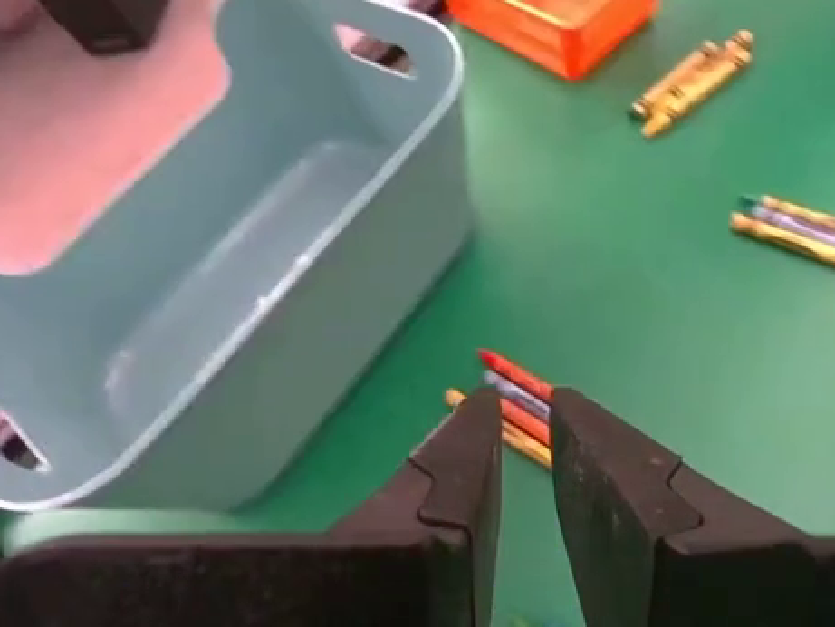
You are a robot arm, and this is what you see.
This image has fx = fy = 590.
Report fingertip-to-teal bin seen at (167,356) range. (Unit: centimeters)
32.9
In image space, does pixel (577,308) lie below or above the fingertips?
Above
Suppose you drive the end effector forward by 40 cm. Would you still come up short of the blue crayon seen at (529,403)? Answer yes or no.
No
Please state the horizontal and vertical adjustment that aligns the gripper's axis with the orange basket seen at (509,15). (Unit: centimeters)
right 1.4, up 10.8
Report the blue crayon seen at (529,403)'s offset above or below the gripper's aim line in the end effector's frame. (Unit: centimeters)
down 9.4
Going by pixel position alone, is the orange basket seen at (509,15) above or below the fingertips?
Above
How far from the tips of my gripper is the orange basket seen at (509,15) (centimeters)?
36.3
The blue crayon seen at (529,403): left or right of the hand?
right
